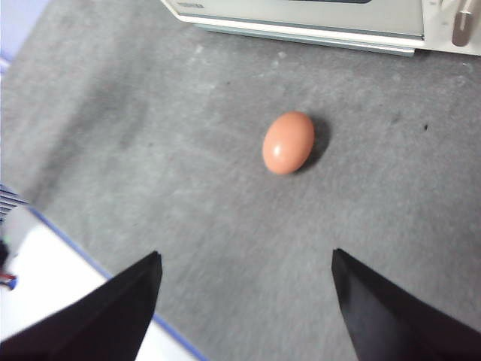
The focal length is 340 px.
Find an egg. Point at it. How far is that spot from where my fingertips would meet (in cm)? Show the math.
Where the fingertips would meet: at (249, 260), depth: about 12.3 cm
Egg: at (288, 144), depth: about 28.7 cm
Forward = object depth - fingertip depth = 28.7 - 12.3 = 16.4 cm
Right of the fingertips: about 3.4 cm
Down from the fingertips: about -5.9 cm
Total distance = sqrt(forward^2 + right^2 + down^2) = sqrt(16.4^2 + 3.4^2 + (-5.9)^2) = 17.8 cm
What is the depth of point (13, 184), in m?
0.545
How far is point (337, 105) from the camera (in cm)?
32.0
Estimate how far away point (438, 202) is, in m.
0.255
